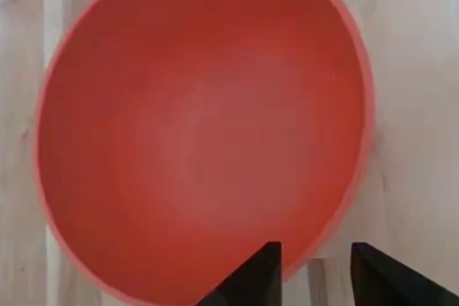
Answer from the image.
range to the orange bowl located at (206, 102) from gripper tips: 13 cm
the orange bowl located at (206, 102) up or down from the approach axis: up
